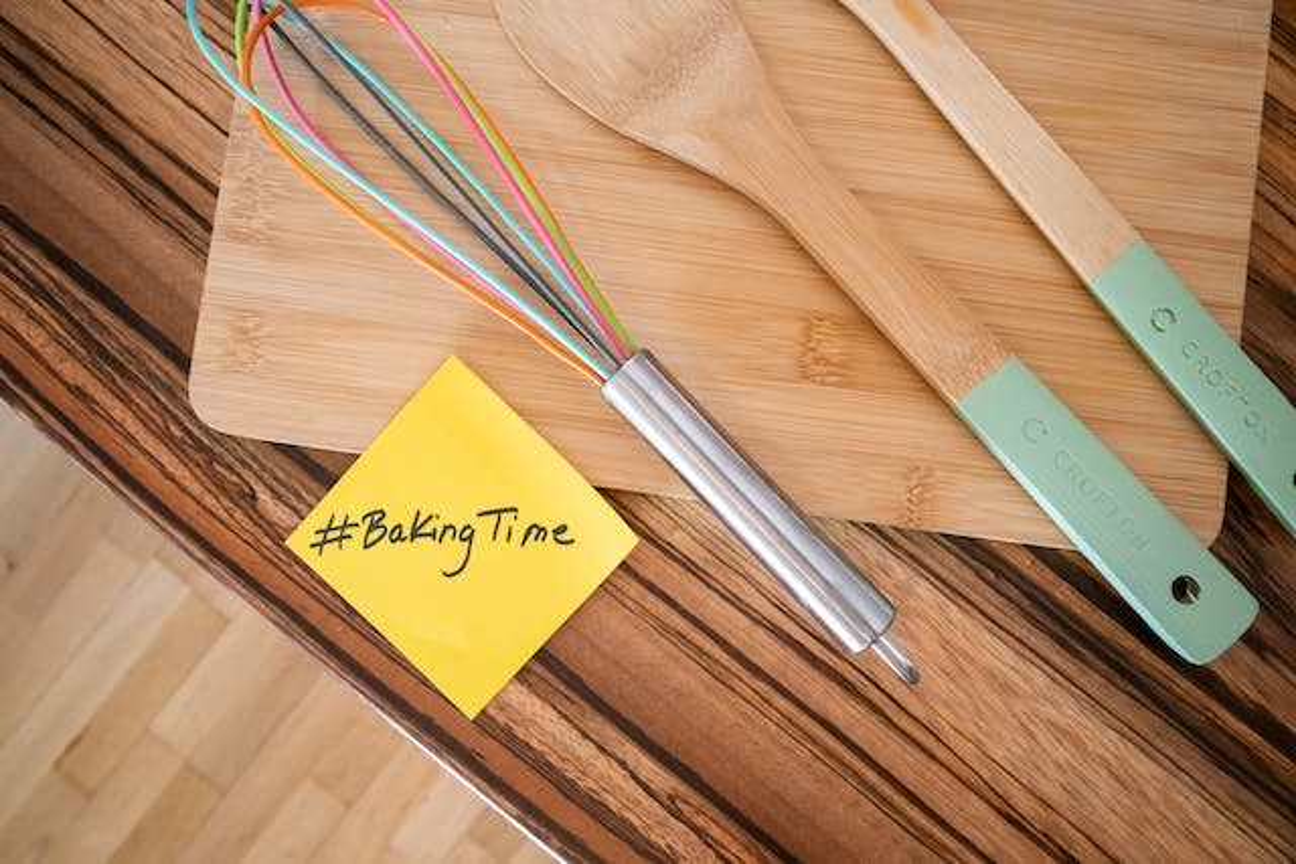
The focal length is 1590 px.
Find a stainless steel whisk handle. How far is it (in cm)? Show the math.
Pixel: (756, 508)
Opposite edges: (622, 367), (914, 678)
Apparent size = √((914 - 622)² + (678 - 367)²) = 427 px
Physical size ≈ 11.7 cm
Depth = focal length × physical size / apparent size = 1590 × 11.7 / 427 = 43.6 cm
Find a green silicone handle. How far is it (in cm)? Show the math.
Pixel: (1110, 512)
Opposite edges: (985, 383), (1232, 642)
Apparent size = √((1232 - 985)² + (642 - 383)²) = 358 px
Physical size ≈ 10.3 cm
Depth = focal length × physical size / apparent size = 1590 × 10.3 / 358 = 45.7 cm
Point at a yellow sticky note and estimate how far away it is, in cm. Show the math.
Pixel: (462, 537)
Opposite edges: (397, 415), (527, 658)
Apparent size = √((527 - 397)² + (658 - 415)²) = 276 px
Physical size ≈ 8.2 cm
Depth = focal length × physical size / apparent size = 1590 × 8.2 / 276 = 47.2 cm
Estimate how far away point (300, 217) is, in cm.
47.2
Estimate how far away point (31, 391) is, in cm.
48.2
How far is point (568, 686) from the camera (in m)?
0.47
